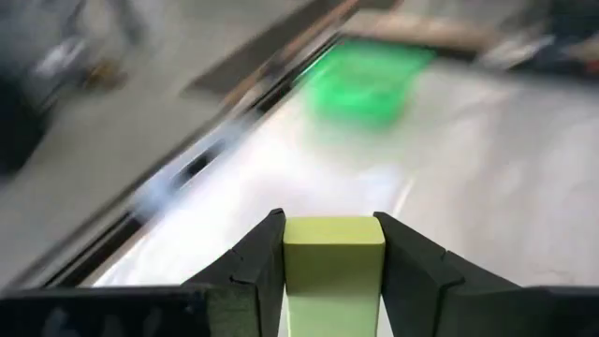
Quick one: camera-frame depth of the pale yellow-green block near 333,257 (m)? Around 0.09m
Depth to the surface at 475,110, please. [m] Around 0.44m
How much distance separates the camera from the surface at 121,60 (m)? Around 2.89m
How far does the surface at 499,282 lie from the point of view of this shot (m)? Around 0.06m
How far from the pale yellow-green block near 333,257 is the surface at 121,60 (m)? Around 3.48m
